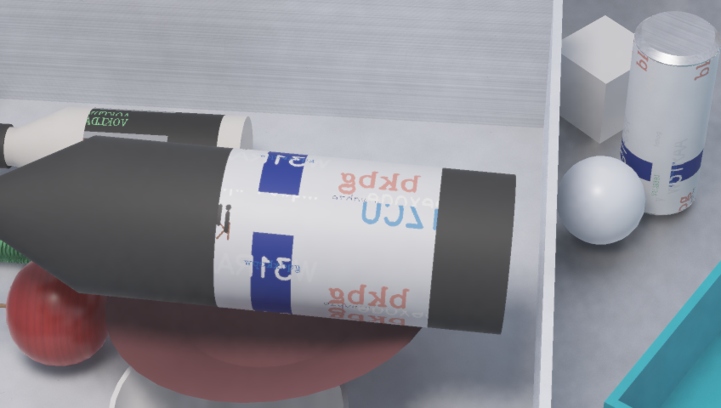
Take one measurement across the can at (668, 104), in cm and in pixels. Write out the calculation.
Actual size ≈ 13.8 cm
Endpoints: (655, 214), (681, 11)
Apparent size = √((681 − 655)² + (214 − 11)²) = 205 px
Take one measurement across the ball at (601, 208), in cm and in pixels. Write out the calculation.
Actual size ≈ 5.6 cm
Endpoints: (601, 156), (601, 244)
Apparent size = 244 − 156 = 88 px
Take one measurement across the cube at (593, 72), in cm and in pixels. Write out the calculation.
Actual size ≈ 8.1 cm
Endpoints: (586, 133), (600, 19)
Apparent size = √((600 − 586)² + (133 − 19)²) = 115 px
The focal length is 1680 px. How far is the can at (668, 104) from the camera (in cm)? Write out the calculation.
Depth = focal length × actual size ÷ apparent size = 1680 × 13.8 ÷ 205 = 113.1 cm
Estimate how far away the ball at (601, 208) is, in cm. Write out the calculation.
Depth = focal length × actual size ÷ apparent size = 1680 × 5.6 ÷ 88 = 106.9 cm
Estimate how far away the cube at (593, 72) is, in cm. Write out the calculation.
Depth = focal length × actual size ÷ apparent size = 1680 × 8.1 ÷ 115 = 118.3 cm
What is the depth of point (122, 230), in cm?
88.9
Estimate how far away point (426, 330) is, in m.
1.038
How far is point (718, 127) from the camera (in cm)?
117.4
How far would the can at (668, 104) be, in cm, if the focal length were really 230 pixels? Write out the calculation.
Depth = focal length × actual size ÷ apparent size = 230 × 13.8 ÷ 205 = 15.5 cm
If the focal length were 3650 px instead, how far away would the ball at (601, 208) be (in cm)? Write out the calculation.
Depth = focal length × actual size ÷ apparent size = 3650 × 5.6 ÷ 88 = 232.3 cm
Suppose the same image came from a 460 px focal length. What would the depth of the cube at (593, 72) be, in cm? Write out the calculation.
Depth = focal length × actual size ÷ apparent size = 460 × 8.1 ÷ 115 = 32.4 cm
